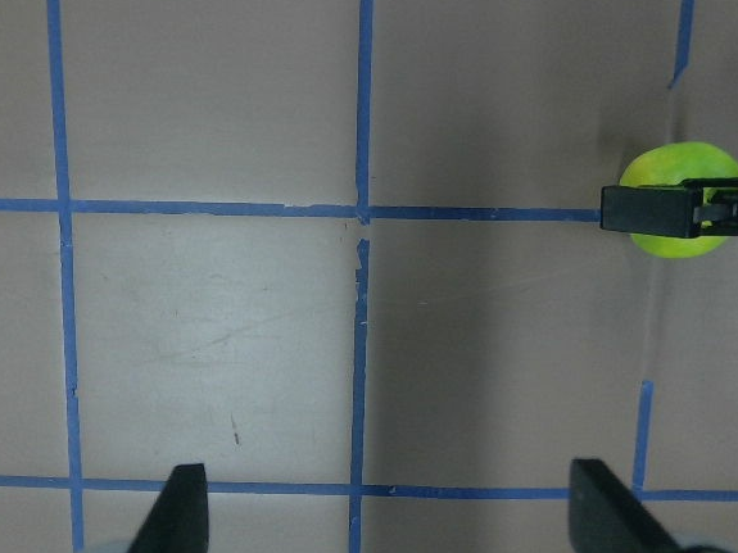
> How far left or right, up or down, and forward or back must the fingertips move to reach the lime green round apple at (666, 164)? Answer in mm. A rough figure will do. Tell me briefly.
Looks like 217 mm right, 95 mm up and 274 mm forward.
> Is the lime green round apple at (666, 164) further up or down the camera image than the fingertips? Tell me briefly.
In the camera image, the lime green round apple at (666, 164) appears further up.
